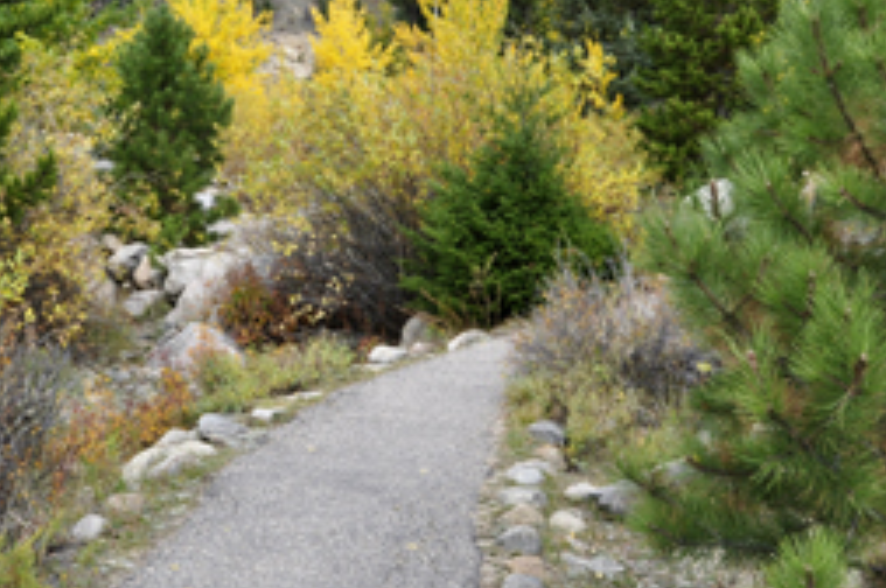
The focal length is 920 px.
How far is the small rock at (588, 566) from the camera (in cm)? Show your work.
Opposite edges: (560, 559), (625, 567)
Physical size: about 32.6 cm
Size in pixels = sqrt((625 - 560)^2 + (567 - 559)^2) = 65 px
Distance = focal length * physical size / size in pixels = 920 * 32.6 / 65 = 461.4 cm
